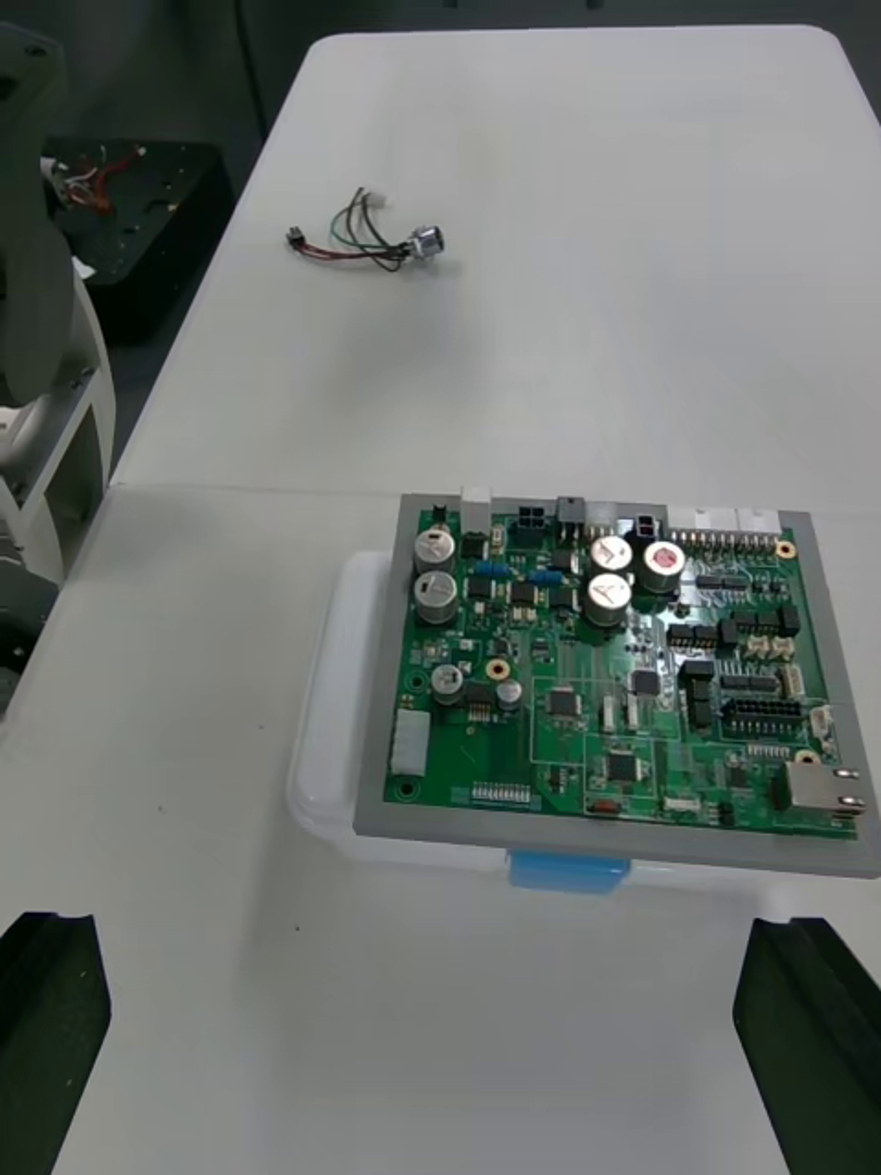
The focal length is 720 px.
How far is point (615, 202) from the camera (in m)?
0.76
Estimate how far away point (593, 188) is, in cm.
77.8
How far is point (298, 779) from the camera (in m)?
0.32
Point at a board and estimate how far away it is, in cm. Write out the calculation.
Location: (725, 694)
Opposite edges: (402, 644), (824, 681)
Size in pixels = sqrt((824 - 402)^2 + (681 - 644)^2) = 424 px
Real size ≈ 17.2 cm
Depth = focal length * real size / size in pixels = 720 * 17.2 / 424 = 29.2 cm
